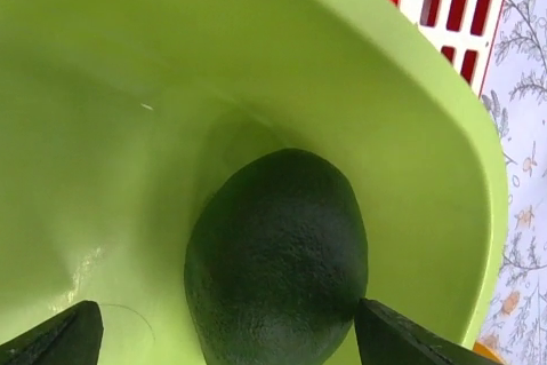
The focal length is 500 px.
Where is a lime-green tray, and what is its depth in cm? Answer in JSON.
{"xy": [5, 118], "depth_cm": 13.1}
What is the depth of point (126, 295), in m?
0.172
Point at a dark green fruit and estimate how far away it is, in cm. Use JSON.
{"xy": [276, 272], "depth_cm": 13.8}
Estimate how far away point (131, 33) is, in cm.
12.5
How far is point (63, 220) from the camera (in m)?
0.150
